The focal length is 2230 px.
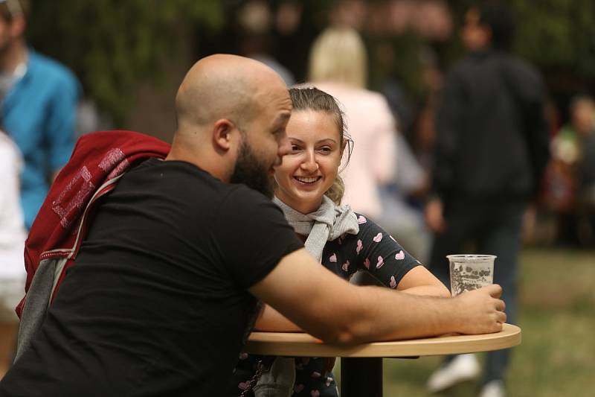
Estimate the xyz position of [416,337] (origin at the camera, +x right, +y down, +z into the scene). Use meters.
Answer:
(0.28, 0.33, 5.32)

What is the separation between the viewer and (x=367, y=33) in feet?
68.6

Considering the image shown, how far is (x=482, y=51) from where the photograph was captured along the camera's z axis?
41.7 ft

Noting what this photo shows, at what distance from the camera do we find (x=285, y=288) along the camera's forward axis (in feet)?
15.9

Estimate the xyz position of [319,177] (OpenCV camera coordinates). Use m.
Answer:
(0.06, -0.06, 6.17)

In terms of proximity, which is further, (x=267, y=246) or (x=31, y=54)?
(x=31, y=54)

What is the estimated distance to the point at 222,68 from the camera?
512 cm

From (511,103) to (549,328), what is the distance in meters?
4.84

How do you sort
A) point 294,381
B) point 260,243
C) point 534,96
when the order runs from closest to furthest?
point 260,243 → point 294,381 → point 534,96

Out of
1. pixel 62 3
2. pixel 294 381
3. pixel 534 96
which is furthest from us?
pixel 62 3

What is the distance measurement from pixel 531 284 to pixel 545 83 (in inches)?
576

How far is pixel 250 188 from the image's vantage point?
17.0 ft

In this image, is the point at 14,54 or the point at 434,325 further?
the point at 14,54

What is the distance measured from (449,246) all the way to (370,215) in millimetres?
592

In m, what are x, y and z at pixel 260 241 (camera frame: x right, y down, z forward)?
(-0.08, 0.09, 4.84)

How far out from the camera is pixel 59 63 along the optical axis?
1695 centimetres

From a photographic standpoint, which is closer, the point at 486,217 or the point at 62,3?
the point at 486,217

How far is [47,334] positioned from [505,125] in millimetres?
7546

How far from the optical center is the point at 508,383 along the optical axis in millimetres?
13117

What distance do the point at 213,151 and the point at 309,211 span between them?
45.8 inches

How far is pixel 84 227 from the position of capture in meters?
5.27

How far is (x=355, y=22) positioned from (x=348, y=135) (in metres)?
14.4

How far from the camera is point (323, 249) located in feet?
20.3
